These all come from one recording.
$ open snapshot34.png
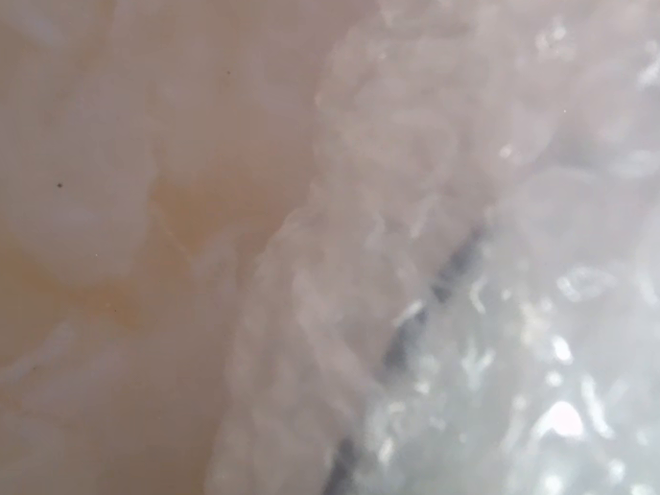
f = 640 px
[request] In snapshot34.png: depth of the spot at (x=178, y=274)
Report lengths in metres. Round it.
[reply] 0.11 metres
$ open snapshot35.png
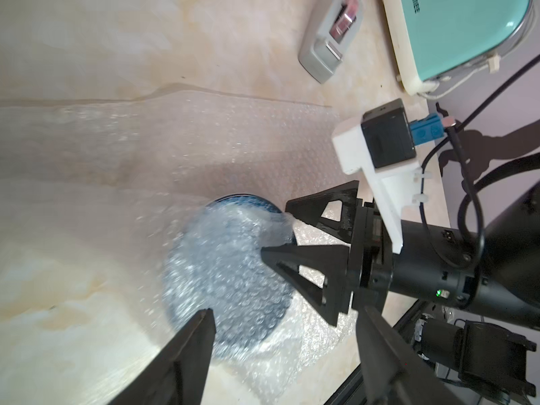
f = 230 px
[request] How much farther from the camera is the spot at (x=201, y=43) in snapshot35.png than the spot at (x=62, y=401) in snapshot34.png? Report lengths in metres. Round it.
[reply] 0.13 metres
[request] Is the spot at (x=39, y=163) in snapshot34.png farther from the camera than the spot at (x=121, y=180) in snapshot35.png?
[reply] No
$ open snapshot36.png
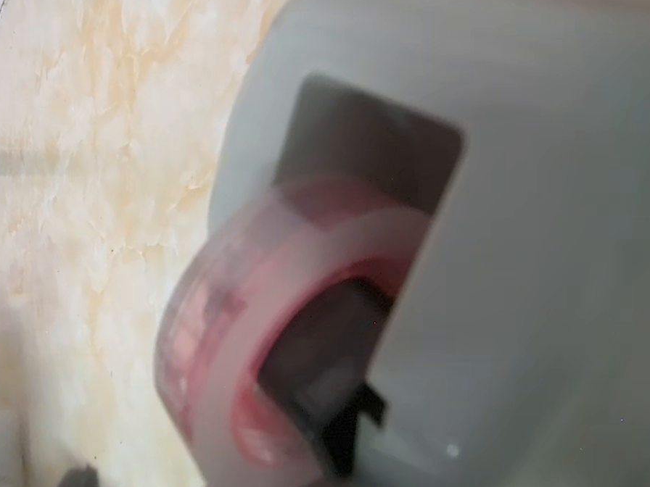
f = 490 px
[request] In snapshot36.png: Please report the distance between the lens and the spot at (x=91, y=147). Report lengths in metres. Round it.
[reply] 0.24 metres
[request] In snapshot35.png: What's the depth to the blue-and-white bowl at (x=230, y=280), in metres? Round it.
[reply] 0.18 metres
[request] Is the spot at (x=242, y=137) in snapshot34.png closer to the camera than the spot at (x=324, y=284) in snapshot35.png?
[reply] Yes
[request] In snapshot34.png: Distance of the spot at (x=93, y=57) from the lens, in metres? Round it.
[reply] 0.10 metres
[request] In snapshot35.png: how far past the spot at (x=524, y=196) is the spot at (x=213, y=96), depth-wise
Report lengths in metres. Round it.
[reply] 0.12 metres
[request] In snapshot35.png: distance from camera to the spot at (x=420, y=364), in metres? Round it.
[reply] 0.06 metres
